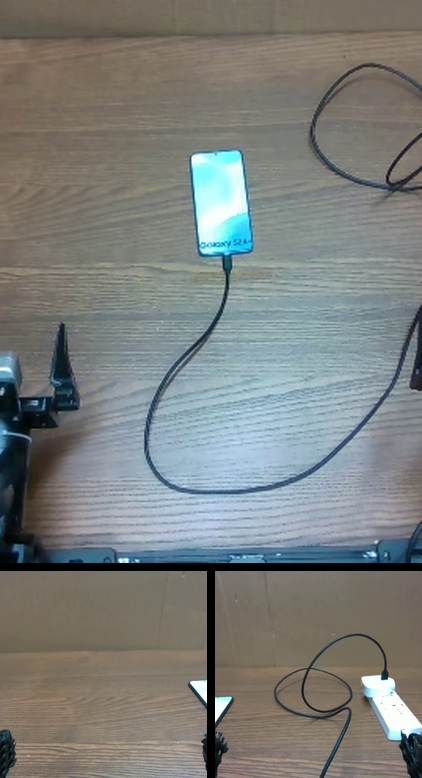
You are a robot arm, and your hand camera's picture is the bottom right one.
**Question:** From the tips of the fingers, how far forward along the approach axis is the socket at (390, 707)? I need it in mm. No need to be exact. Write numbers in words.
**Answer:** Two hundred forty-four millimetres.

**Question:** What left-right shift would put the TCP in line with the socket at (390, 707)? I need it in mm. No need to be exact. Write numbers in words.
**Answer:** One hundred fifty-one millimetres right.

